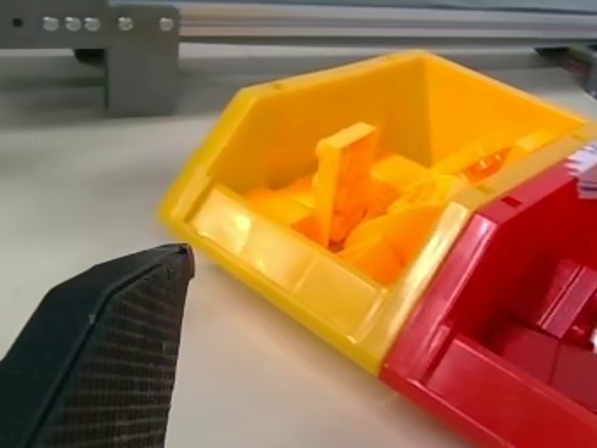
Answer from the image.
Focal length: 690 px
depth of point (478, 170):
33.0 cm.
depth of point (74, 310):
7.5 cm.
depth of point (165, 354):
9.1 cm.
